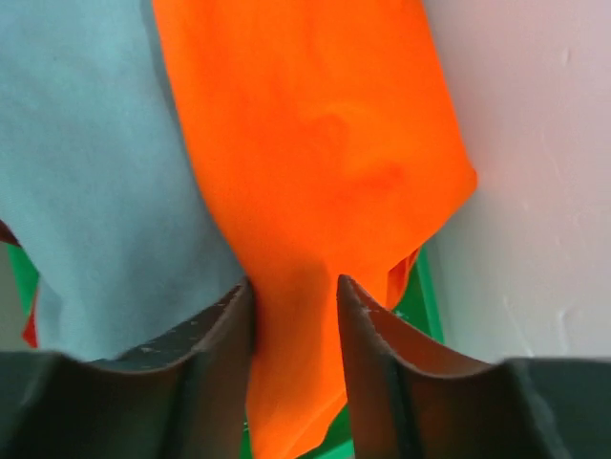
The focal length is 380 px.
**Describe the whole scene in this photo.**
Two dark gripper fingers reach in from the bottom of the view towards a bright orange piece of fabric. A grey-blue fabric lies to its left, with bits of something green showing beneath them. A plain pale surface fills the right side.

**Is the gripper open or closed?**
Open

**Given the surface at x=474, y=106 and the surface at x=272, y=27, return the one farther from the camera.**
Of the pair the surface at x=474, y=106 and the surface at x=272, y=27, the one farther out is the surface at x=474, y=106.

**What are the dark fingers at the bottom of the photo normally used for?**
Gripping and picking up objects

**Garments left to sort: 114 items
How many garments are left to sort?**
114 items

